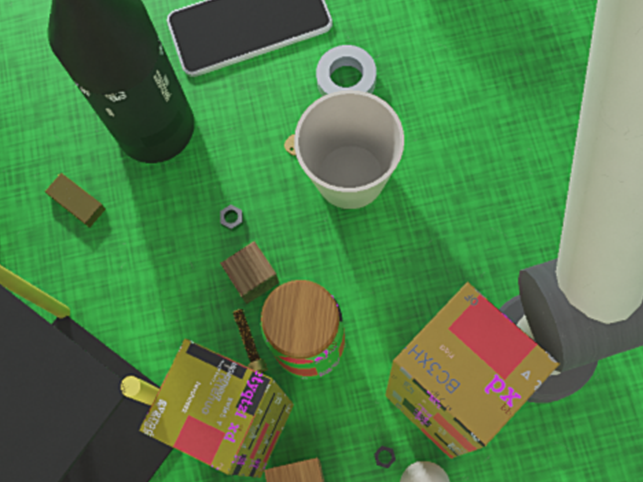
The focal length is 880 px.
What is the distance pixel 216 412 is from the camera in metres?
0.56

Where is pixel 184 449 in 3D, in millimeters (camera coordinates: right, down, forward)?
(-87, 132, 560)

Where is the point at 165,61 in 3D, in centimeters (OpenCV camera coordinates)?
(-12.5, -14.3, 69.7)

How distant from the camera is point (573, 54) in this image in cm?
82.1

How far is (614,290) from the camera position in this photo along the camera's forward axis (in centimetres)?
49.4

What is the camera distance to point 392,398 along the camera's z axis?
72.0 cm

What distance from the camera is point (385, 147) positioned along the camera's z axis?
2.511ft

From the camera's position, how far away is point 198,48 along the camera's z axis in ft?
2.73

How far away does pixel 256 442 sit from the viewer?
0.62 metres

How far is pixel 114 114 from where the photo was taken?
0.70m

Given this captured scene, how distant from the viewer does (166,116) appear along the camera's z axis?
2.429ft
